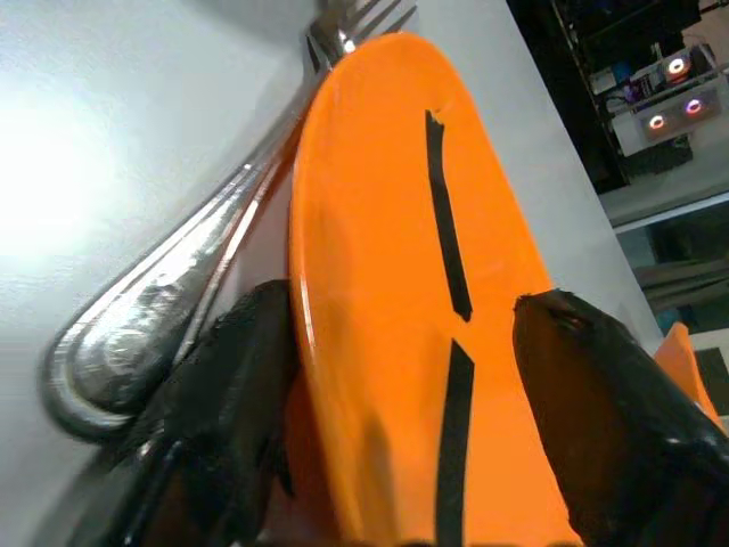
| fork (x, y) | (183, 309) |
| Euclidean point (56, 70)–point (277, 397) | 0.076 m |
